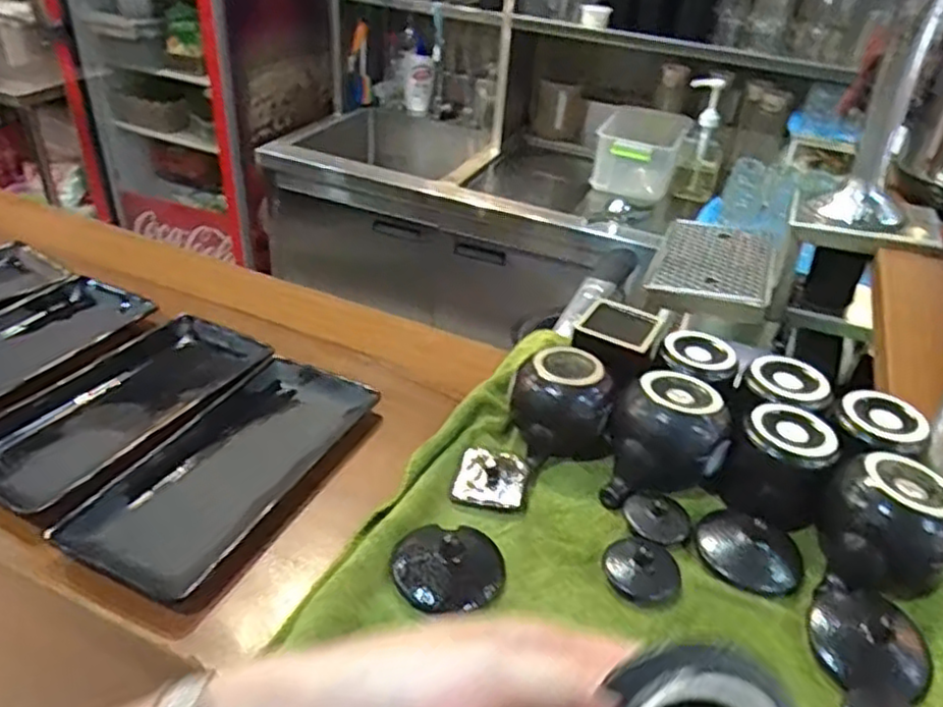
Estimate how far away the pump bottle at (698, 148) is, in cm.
177.5
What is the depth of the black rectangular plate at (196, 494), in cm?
46.8
